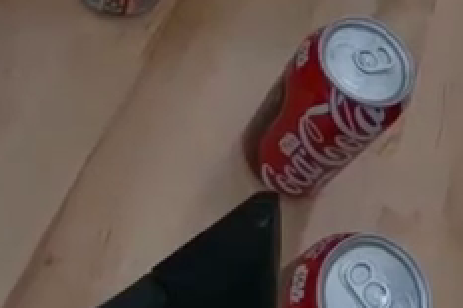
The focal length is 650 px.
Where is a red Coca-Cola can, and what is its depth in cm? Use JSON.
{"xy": [342, 90], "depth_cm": 31.9}
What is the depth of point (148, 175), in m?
0.388
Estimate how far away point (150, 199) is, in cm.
38.2
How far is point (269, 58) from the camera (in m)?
0.461
